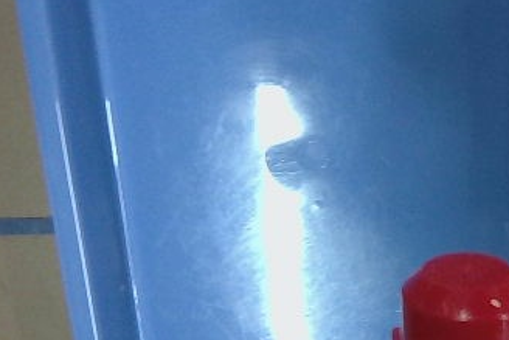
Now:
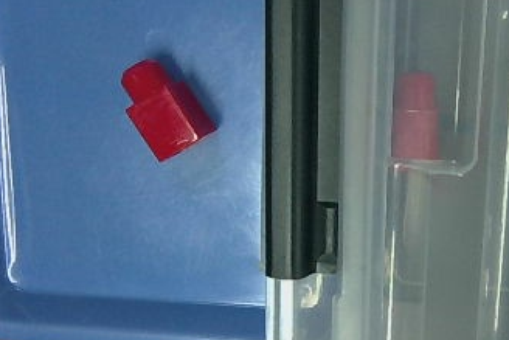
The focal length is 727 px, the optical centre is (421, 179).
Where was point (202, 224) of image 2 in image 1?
[370, 338]
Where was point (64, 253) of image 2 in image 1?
out of view
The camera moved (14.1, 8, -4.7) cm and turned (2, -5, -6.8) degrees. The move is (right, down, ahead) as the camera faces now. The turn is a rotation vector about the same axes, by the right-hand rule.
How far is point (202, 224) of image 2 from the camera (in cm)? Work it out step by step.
Same point in image 1: (370, 338)
Lens distortion: small
With the camera's turn undone = (370, 338) rotated by (-2, 5, 6.8) degrees = (413, 361)
Shift in x = 413 - 202 = 211 px
Pixels from centre = 413 - 421 = -8 px
Depth = (focal length × move right - pixels from centre × move ahead) / shift = (727 × 14.1 - (-8) × (-4.7)) / 211 = (10250.7 - 37.6) / 211 = 10213.1 / 211 = 48.4 cm
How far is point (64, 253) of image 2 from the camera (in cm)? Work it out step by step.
Same point in image 1: out of view, so can't triangulate
Depth by eye ≈ 49.7 cm
